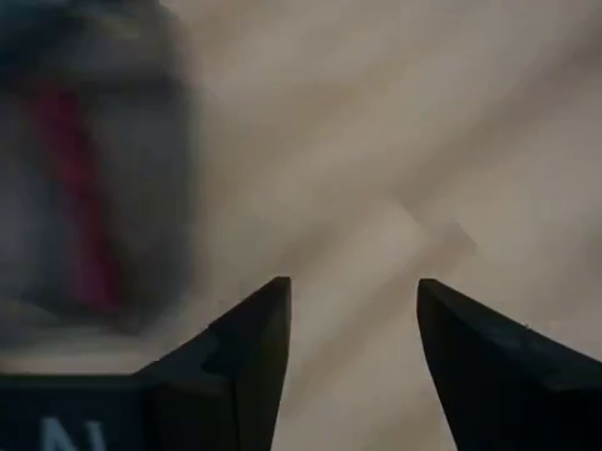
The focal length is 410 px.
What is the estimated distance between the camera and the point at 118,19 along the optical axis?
0.31 metres

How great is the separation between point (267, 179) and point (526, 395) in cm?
26.2

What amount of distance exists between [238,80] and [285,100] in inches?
1.49

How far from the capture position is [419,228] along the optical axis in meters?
0.31

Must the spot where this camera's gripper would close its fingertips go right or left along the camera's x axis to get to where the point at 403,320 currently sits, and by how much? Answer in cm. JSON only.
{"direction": "right", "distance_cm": 6.2}

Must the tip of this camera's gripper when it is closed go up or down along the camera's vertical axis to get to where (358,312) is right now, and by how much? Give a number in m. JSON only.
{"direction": "down", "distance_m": 0.046}

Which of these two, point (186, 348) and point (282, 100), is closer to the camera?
point (186, 348)

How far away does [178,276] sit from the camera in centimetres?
30.1

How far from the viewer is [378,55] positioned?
31.5 cm

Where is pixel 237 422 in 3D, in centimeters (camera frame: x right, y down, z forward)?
(-0.9, 2.9, 6.0)

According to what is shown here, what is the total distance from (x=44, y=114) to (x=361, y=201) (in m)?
0.24

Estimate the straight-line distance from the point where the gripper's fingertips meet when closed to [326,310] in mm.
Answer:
201

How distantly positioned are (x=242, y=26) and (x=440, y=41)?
156 millimetres

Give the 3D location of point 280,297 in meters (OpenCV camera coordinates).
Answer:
(-0.004, 0.016, 0.091)

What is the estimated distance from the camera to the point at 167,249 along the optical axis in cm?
30.1

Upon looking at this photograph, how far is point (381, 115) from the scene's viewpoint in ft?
1.03

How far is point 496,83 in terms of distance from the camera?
0.32m

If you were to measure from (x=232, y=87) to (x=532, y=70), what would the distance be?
24.1cm

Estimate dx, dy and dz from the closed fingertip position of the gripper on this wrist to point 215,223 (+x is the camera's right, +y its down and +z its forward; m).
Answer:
(-0.079, -0.021, 0.195)

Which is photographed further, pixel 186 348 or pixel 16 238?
pixel 16 238

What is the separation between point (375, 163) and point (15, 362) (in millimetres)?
297

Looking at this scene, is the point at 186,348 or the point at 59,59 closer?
the point at 186,348

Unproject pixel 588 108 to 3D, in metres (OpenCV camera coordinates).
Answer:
(0.238, -0.097, 0.321)

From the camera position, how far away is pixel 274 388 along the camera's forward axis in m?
0.09

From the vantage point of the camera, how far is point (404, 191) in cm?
31.1
